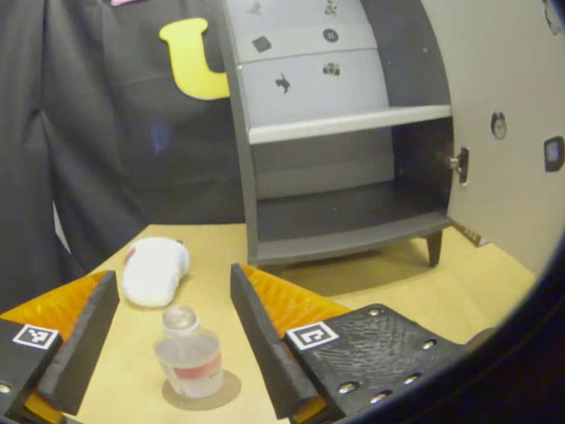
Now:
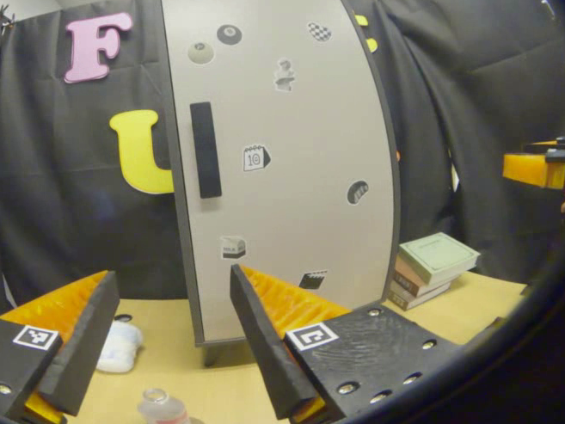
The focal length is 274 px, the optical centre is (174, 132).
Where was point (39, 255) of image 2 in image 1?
[90, 177]
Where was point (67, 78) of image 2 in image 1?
[114, 1]
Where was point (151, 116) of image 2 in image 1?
[201, 23]
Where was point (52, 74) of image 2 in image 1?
[98, 0]
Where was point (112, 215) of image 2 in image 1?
[166, 126]
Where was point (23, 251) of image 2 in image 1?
[76, 175]
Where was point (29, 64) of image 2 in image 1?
out of view
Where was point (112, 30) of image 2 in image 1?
out of view
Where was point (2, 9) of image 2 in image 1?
out of view
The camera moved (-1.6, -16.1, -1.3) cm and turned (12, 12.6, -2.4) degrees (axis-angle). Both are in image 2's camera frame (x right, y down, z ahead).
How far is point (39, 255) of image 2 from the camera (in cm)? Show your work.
Same point in image 1: (90, 177)
Lens distortion: too large to triangulate
Depth ≈ 88.2 cm
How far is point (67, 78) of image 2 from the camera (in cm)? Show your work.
Same point in image 1: (114, 1)
Lens distortion: too large to triangulate
Depth ≈ 103.1 cm
